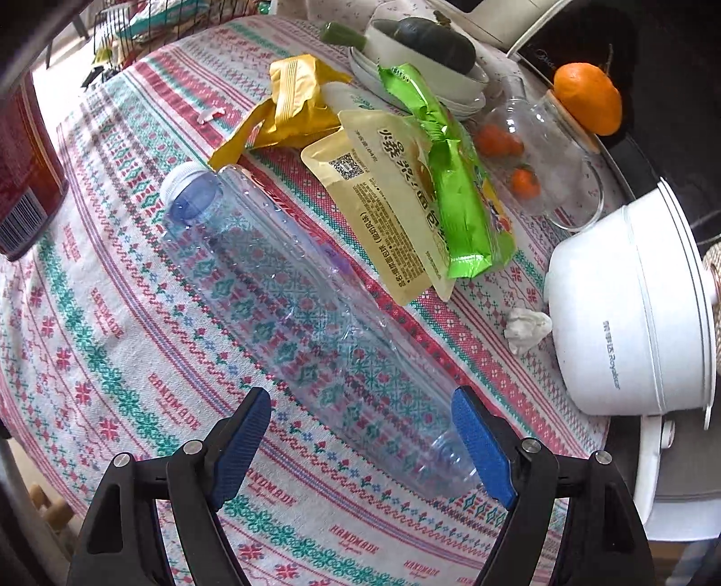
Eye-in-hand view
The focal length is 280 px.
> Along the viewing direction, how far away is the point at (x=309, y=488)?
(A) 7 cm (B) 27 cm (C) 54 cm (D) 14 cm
(D)
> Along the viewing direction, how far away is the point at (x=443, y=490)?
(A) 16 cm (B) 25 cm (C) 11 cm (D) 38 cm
(A)
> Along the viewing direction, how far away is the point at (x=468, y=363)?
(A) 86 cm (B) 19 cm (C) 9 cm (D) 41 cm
(B)
